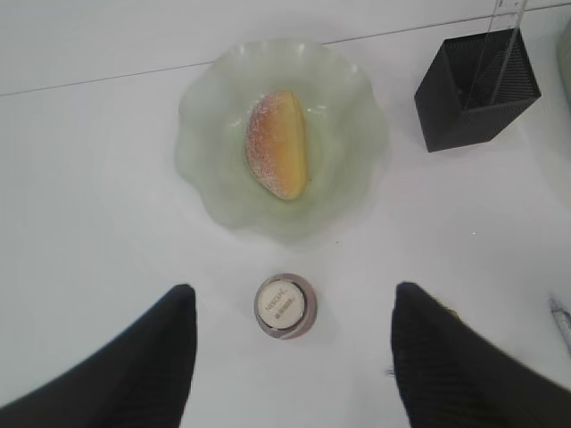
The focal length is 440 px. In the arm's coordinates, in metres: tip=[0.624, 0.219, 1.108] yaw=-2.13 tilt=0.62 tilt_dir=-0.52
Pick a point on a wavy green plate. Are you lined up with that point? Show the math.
Wavy green plate: pixel (345, 127)
Spot straight below the gripper: (298, 312)
Offset right in the image ≈ 0.052 m
Offset up in the image ≈ 0.200 m
Image right, in the arm's axes = (cos(yaw), sin(yaw)) = (cos(-2.13), sin(-2.13)) = (-0.531, -0.848)
Image up, in the arm's axes = (-sin(yaw), cos(yaw)) = (0.848, -0.531)
Move = offset right * image right + offset up * image up = 0.052 * (-0.531, -0.848) + 0.200 * (0.848, -0.531) = (0.142, -0.150) m
Goal = tip + move = (0.624, 0.219) + (0.142, -0.150) = (0.766, 0.069) m
Distance to move = sqrt(0.142^2 + (-0.150)^2) = 0.207 m
Lined up (within 0.02 m)? 0.207 >= 0.02, so no
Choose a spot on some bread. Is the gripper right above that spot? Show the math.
Bread: pixel (277, 156)
Spot straight below the gripper: (298, 312)
Offset right in the image ≈ -0.022 m
Offset up in the image ≈ 0.150 m
Image right, in the arm's axes = (cos(yaw), sin(yaw)) = (cos(-2.13), sin(-2.13)) = (-0.531, -0.848)
Image up, in the arm's axes = (-sin(yaw), cos(yaw)) = (0.848, -0.531)
Move = offset right * image right + offset up * image up = -0.022 * (-0.531, -0.848) + 0.150 * (0.848, -0.531) = (0.139, -0.061) m
Goal = tip + move = (0.624, 0.219) + (0.139, -0.061) = (0.763, 0.158) m
Distance to move = sqrt(0.139^2 + (-0.061)^2) = 0.152 m
Lined up (within 0.02 m)? 0.152 >= 0.02, so no
